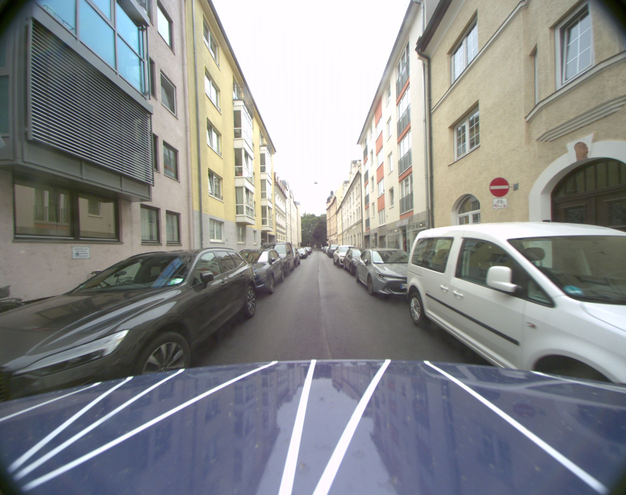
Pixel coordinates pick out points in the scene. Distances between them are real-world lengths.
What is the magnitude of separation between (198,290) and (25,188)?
189 inches

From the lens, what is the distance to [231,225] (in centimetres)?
1464

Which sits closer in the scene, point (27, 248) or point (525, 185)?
point (27, 248)

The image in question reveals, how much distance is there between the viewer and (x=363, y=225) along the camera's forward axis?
28067mm

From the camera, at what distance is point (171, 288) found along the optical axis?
412cm

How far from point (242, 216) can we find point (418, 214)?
1139cm

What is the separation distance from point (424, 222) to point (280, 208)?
2658 cm

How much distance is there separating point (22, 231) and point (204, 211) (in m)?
6.83

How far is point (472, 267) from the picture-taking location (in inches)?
106

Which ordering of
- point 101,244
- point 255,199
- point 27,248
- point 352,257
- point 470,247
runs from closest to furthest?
point 470,247 < point 27,248 < point 101,244 < point 352,257 < point 255,199

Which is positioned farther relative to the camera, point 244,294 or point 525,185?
point 525,185

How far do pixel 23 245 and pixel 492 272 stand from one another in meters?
8.03

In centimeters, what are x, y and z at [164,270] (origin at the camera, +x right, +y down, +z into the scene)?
(-228, 32, 335)

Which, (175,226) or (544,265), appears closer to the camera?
(544,265)

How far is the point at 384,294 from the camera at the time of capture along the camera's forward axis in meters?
5.94

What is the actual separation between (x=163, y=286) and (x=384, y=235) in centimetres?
1769

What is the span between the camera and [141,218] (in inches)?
306

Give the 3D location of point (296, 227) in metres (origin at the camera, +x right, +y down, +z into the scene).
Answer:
(-4.66, -5.89, 58.75)

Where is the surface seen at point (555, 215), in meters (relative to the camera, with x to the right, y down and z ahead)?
(6.07, -0.86, 5.53)

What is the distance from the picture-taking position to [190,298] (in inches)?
118

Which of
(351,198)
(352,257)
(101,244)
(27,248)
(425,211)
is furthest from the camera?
(351,198)

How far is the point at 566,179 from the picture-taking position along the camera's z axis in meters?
5.19

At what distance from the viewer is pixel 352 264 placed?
11.6m
